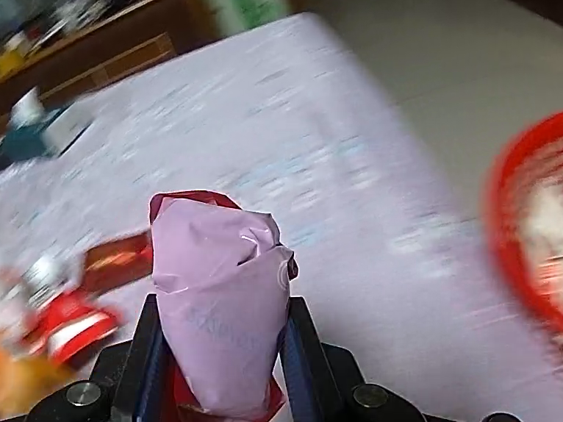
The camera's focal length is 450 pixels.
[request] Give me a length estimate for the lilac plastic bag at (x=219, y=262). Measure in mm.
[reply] 53 mm
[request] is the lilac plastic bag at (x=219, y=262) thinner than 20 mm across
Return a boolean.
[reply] False
